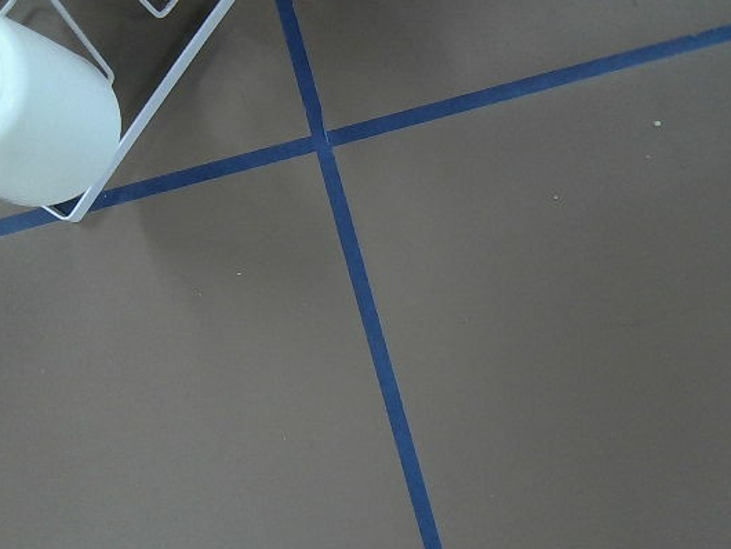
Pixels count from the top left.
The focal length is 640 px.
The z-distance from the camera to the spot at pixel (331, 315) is 37.7 cm.
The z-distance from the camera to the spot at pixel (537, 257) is 38.3 cm.
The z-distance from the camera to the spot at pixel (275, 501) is 37.3 cm.
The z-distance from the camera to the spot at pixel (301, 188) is 37.8 cm.
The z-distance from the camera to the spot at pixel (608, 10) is 38.8 cm.
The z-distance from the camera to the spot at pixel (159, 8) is 37.6 cm.
